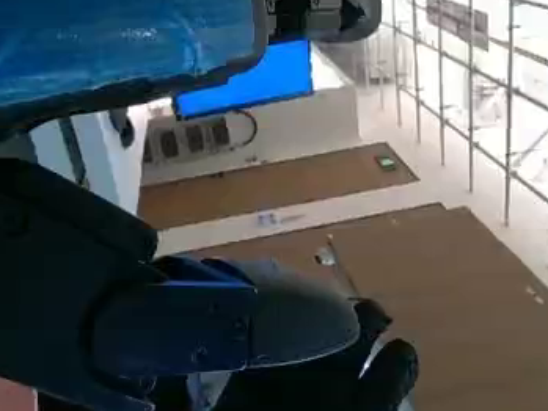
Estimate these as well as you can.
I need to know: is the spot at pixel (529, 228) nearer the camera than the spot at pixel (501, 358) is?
No.

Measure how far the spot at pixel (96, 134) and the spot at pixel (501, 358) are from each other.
7.7 feet.

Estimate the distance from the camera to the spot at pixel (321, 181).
15.6 feet.

